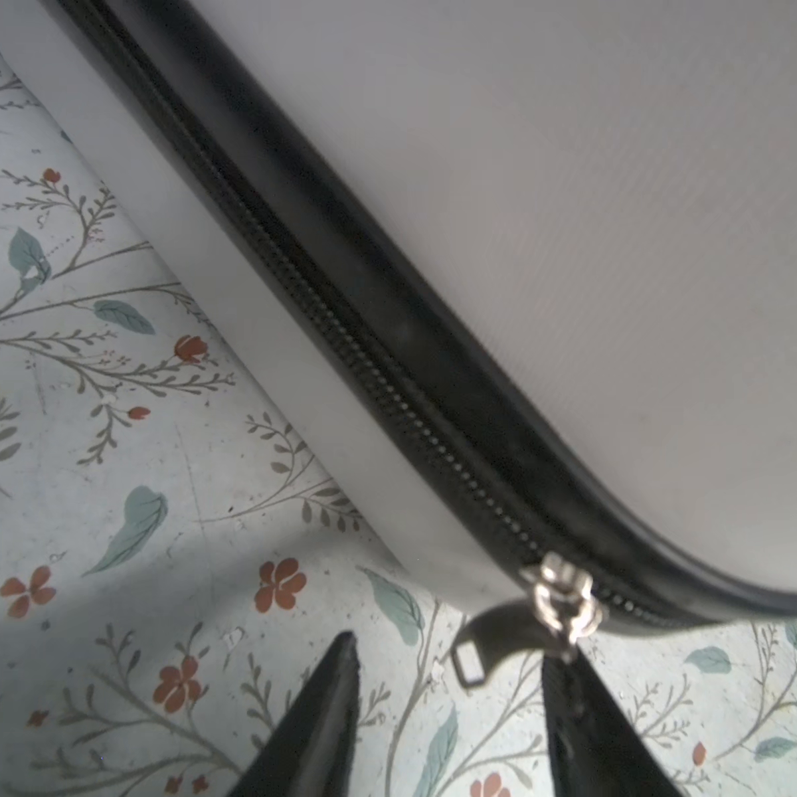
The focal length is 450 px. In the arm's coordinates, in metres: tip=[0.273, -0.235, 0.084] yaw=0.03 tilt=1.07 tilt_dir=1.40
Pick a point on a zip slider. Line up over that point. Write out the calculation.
Zip slider: at (544, 623)
Where the gripper would land: (374, 676)
Error right in the image ≈ 0.008 m
Error up in the image ≈ 0.004 m
Image right, in the arm's axes = (cos(yaw), sin(yaw)) = (cos(0.03), sin(0.03)) = (1.000, 0.030)
Image up, in the arm's axes = (-sin(yaw), cos(yaw)) = (-0.030, 1.000)
Move = error right * image right + error up * image up = 0.008 * (1.000, 0.030) + 0.004 * (-0.030, 1.000) = (0.008, 0.004) m
Goal = tip + move = (0.273, -0.235) + (0.008, 0.004) = (0.281, -0.231) m
Distance to move = sqrt(0.008^2 + 0.004^2) = 0.009 m
Lined up to begin with (within 0.02 m)? 0.009 < 0.02, so yes
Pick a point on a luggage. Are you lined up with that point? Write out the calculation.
Luggage: at (642, 277)
Where the gripper would land: (374, 676)
Error right in the image ≈ -0.006 m, after correcting for the viewing angle (in raw pixels, the point is right of the landing spot)
Error up in the image ≈ 0.027 m
Image right, in the arm's axes = (cos(yaw), sin(yaw)) = (cos(0.03), sin(0.03)) = (1.000, 0.030)
Image up, in the arm's axes = (-sin(yaw), cos(yaw)) = (-0.030, 1.000)
Move = error right * image right + error up * image up = -0.006 * (1.000, 0.030) + 0.027 * (-0.030, 1.000) = (-0.007, 0.027) m
Goal = tip + move = (0.273, -0.235) + (-0.007, 0.027) = (0.266, -0.208) m
Distance to move = sqrt((-0.007)^2 + 0.027^2) = 0.028 m
Lined up (within 0.02 m)? 0.028 >= 0.02, so no
